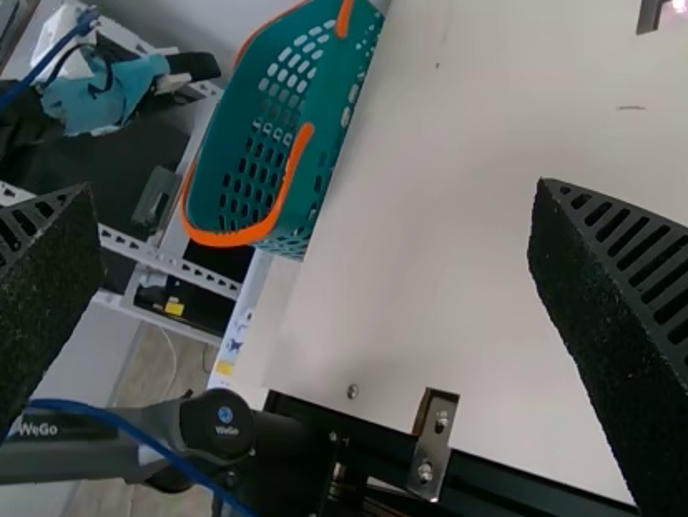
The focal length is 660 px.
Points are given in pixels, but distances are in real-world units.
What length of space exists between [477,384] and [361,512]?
0.16 m

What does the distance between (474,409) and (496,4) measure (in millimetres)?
420

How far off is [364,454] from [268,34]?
68.4 centimetres

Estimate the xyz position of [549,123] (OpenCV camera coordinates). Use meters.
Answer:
(0.178, -0.117, 0.556)

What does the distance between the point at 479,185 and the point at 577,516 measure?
286mm

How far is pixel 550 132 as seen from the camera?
55.1cm

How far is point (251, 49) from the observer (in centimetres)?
101.6

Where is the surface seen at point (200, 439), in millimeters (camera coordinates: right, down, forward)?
(-111, 140, 519)

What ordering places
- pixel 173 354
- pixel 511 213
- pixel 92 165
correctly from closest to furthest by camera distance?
pixel 511 213
pixel 92 165
pixel 173 354

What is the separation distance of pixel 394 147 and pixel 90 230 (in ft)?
2.03

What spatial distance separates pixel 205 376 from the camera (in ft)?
7.81

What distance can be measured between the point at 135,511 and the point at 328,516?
6.817ft

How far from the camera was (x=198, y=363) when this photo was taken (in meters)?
2.45

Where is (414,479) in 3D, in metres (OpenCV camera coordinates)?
(0.057, 0.176, 0.534)

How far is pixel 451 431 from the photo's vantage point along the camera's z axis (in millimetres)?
522

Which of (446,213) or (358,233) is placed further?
(358,233)

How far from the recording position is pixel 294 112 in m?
1.04

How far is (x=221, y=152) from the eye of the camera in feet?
3.21

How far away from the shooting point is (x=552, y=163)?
53.7 cm

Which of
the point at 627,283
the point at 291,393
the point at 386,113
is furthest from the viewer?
the point at 386,113

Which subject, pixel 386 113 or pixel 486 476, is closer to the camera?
pixel 486 476

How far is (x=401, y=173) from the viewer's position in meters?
0.69
